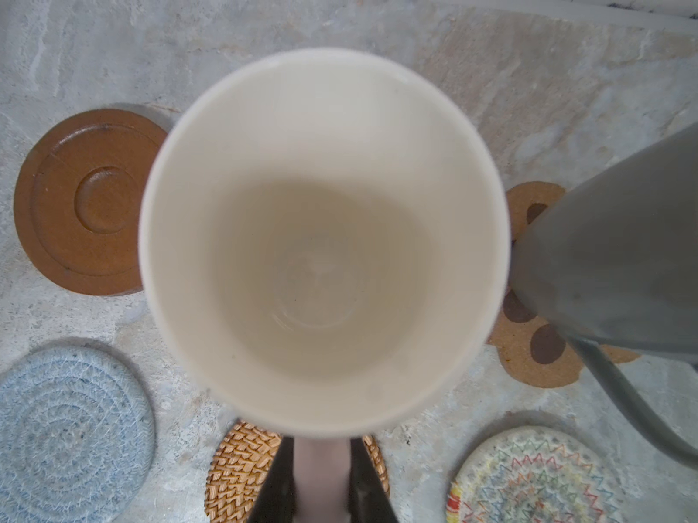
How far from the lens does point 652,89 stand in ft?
0.762

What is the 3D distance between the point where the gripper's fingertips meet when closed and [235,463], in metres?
0.105

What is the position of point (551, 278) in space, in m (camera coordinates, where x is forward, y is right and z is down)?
(0.155, 0.096, 0.009)

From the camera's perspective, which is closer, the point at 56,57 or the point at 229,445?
the point at 229,445

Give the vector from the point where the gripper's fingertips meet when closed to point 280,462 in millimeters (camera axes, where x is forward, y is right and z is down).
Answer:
(-16, -6, -6)

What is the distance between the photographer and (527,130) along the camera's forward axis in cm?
21.8

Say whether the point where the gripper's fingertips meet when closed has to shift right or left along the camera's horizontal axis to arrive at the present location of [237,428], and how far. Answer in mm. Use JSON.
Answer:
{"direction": "left", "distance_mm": 55}

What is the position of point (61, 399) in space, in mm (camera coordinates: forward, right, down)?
(151, -172, 77)

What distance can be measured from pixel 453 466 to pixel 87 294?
0.794ft

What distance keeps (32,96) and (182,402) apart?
0.216m

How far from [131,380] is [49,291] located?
0.255ft

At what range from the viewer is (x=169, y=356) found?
16.8cm

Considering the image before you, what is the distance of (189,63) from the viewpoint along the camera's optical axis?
0.645 feet

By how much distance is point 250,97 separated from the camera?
0.066 m

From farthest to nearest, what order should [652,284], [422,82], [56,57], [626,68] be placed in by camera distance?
1. [626,68]
2. [56,57]
3. [652,284]
4. [422,82]

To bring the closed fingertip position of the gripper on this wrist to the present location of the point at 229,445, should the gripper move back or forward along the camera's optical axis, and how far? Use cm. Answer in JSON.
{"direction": "forward", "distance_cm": 7.1}

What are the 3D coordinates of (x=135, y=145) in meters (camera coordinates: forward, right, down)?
(0.174, -0.135, -0.068)

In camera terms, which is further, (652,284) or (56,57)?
(56,57)

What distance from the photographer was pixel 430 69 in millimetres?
216

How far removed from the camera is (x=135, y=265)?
0.537ft

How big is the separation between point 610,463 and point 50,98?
42.1 centimetres

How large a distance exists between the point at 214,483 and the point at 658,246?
22.0 centimetres

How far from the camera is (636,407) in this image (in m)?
0.137

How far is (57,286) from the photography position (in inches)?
6.52

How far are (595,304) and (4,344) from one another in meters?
0.318

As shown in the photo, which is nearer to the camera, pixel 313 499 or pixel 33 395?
pixel 313 499

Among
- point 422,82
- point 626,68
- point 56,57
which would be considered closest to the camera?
point 422,82
